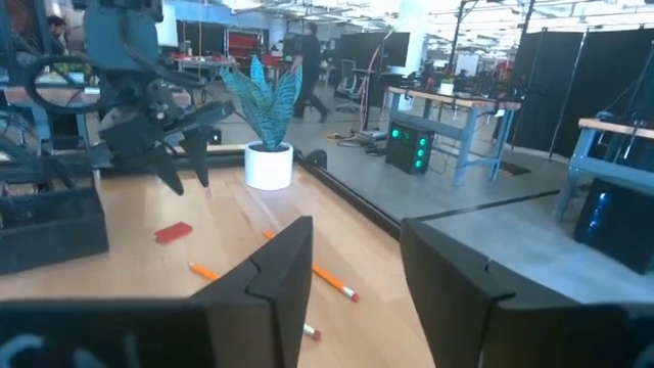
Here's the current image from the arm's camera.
[request] Can you measure pixel (18,339) to pixel (417,56)? Report lengths in meters. Return JSON.
[reply] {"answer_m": 4.799}
[request] Estimate the camera's range to pixel (417,56). Report lengths in meters. Return JSON.
[reply] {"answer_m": 4.361}
[request] Does pixel (151,241) sit beyond the 0.23 metres mark from the camera? Return JSON.
[reply] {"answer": true}
